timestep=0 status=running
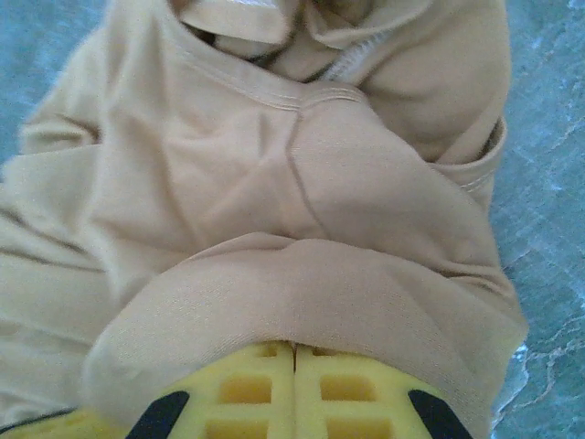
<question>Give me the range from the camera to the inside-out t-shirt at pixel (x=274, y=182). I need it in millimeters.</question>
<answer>It's roughly 134 mm from the lens.</answer>
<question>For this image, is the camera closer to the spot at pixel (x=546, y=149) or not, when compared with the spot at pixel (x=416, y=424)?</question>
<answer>nope</answer>
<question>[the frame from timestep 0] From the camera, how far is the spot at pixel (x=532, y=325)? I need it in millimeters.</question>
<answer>It's roughly 141 mm from the lens.</answer>
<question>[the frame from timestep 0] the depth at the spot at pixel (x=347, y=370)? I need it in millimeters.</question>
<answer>Somewhere near 71 mm.</answer>
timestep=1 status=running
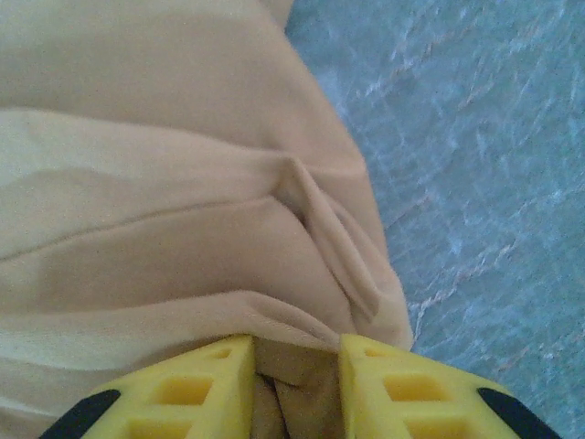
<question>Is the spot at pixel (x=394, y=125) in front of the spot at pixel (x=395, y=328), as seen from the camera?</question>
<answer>nope</answer>
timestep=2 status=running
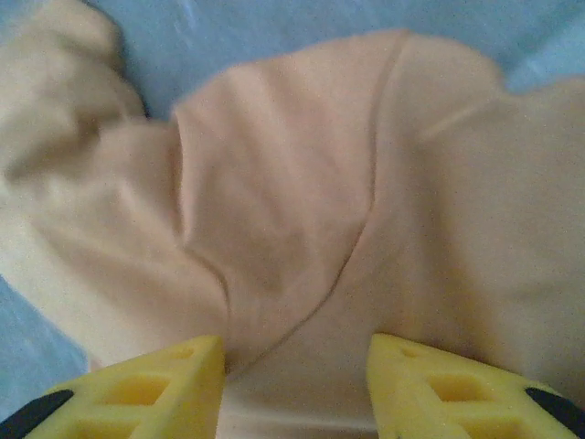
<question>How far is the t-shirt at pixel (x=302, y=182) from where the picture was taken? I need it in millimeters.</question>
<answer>Depth: 91 mm.</answer>
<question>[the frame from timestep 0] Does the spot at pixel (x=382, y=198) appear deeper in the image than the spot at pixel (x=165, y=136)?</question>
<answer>nope</answer>
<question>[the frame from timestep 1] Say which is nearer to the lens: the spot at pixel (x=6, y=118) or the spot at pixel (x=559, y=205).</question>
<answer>The spot at pixel (x=6, y=118), it seems.</answer>
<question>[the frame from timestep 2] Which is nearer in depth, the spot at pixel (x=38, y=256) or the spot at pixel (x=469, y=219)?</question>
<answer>It's the spot at pixel (x=469, y=219).</answer>
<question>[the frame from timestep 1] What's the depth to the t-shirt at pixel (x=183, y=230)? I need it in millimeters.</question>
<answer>98 mm or so.</answer>
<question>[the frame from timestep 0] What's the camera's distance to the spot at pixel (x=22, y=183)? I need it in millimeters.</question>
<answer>Roughly 173 mm from the viewpoint.</answer>
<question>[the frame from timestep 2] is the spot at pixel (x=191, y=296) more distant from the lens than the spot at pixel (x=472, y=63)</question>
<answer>yep</answer>
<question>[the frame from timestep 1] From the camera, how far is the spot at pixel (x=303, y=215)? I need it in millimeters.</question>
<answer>Roughly 107 mm.</answer>
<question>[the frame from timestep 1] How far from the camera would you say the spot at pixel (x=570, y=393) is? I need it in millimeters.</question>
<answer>The spot at pixel (x=570, y=393) sits about 164 mm away.</answer>
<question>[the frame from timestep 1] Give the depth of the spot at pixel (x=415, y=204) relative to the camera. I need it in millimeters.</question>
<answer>Maybe 143 mm.</answer>
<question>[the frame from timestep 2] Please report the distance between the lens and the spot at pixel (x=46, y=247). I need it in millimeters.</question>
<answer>110 mm, roughly.</answer>
